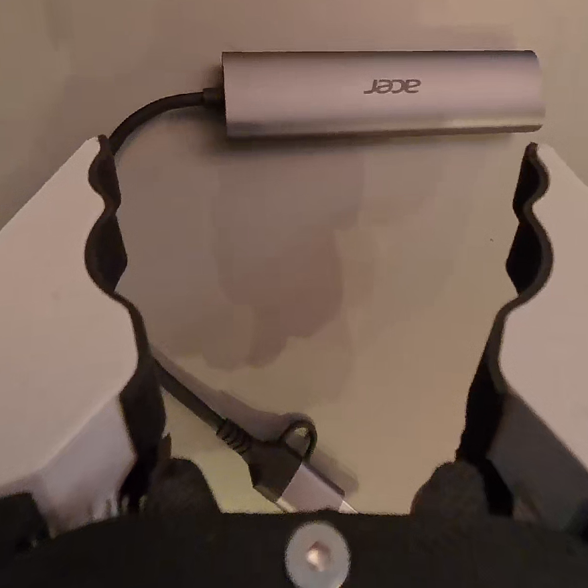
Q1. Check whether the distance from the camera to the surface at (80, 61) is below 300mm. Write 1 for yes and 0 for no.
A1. 1

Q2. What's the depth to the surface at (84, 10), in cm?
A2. Approx. 16cm

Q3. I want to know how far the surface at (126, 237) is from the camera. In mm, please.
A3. Approx. 180mm

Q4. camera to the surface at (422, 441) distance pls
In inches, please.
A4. Approx. 8in

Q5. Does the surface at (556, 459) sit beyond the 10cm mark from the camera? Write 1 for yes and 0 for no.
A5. 0

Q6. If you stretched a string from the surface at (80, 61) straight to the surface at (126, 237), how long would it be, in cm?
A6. Approx. 6cm

